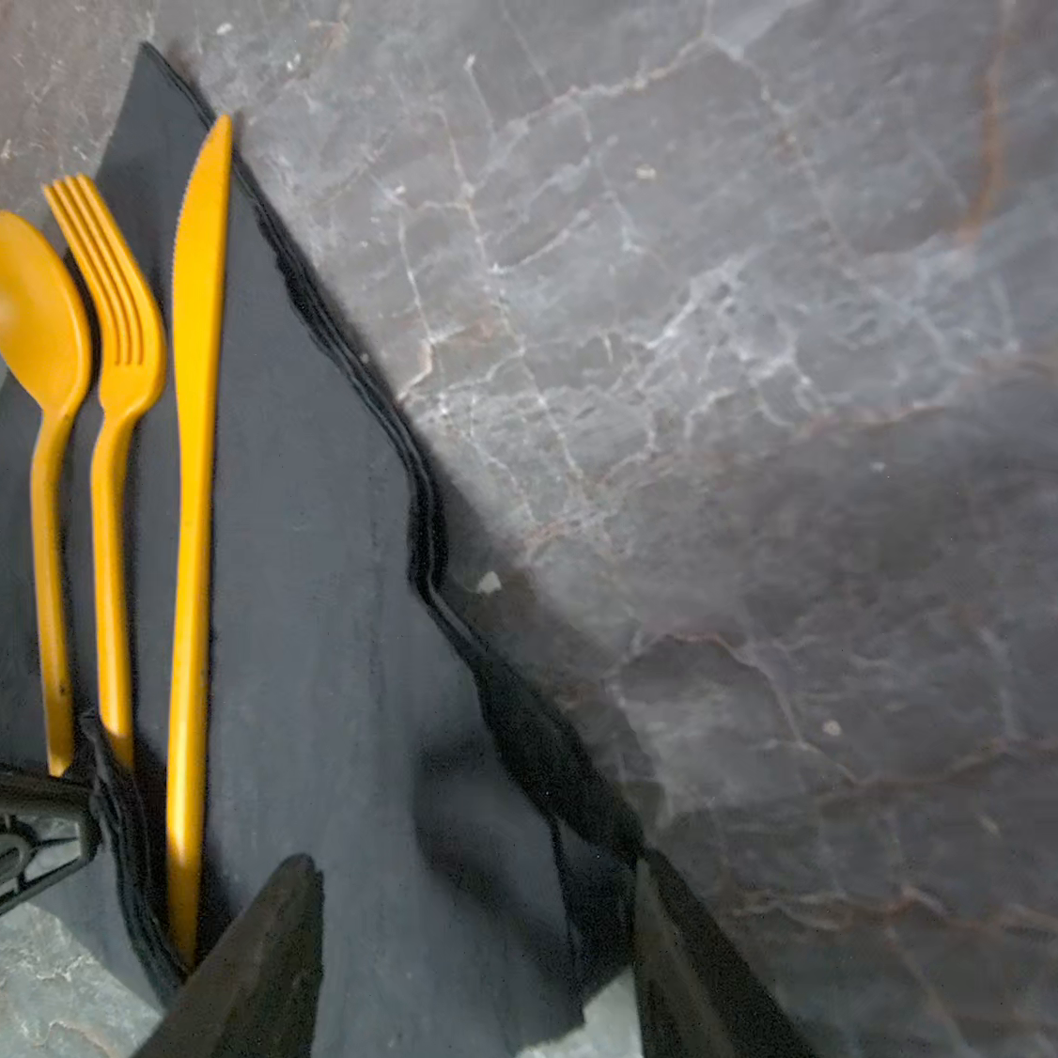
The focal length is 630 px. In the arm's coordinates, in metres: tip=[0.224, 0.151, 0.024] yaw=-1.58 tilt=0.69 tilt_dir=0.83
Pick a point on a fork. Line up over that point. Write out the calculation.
Fork: pixel (132, 350)
Going straight down, the gripper lands at: (505, 866)
Gap right in the picture ≈ -0.099 m
Gap up in the picture ≈ 0.091 m
Picture right, in the arm's axes = (cos(yaw), sin(yaw)) = (cos(-1.58), sin(-1.58)) = (-0.009, -1.000)
Picture up, in the arm's axes = (-sin(yaw), cos(yaw)) = (1.000, -0.009)
Move = gap right × picture right + gap up × picture up = -0.099 × (-0.009, -1.000) + 0.091 × (1.000, -0.009) = (0.092, 0.098) m
Goal = tip + move = (0.224, 0.151) + (0.092, 0.098) = (0.316, 0.249) m
Distance to move = √(0.092² + 0.098²) = 0.134 m
Lined up already (within 0.02 m)? 0.134 ≥ 0.02, so no
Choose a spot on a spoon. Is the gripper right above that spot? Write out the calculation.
Spoon: pixel (33, 307)
Going straight down, the gripper lands at: (505, 866)
Gap right in the picture ≈ -0.125 m
Gap up in the picture ≈ 0.102 m
Picture right, in the arm's axes = (cos(yaw), sin(yaw)) = (cos(-1.58), sin(-1.58)) = (-0.009, -1.000)
Picture up, in the arm's axes = (-sin(yaw), cos(yaw)) = (1.000, -0.009)
Move = gap right × picture right + gap up × picture up = -0.125 × (-0.009, -1.000) + 0.102 × (1.000, -0.009) = (0.103, 0.124) m
Goal = tip + move = (0.224, 0.151) + (0.103, 0.124) = (0.327, 0.275) m
Distance to move = √(0.103² + 0.124²) = 0.161 m
Lined up (within 0.02 m)? 0.161 ≥ 0.02, so no
